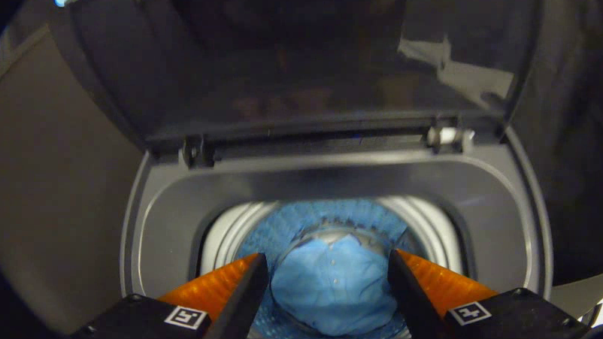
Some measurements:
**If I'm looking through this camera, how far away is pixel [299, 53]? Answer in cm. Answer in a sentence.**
It's roughly 16.2 cm from the lens.

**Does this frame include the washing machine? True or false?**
true

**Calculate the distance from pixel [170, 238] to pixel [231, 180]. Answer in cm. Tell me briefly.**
approx 9.7 cm

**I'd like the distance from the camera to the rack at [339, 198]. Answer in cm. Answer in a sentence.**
I can't spot any rack.

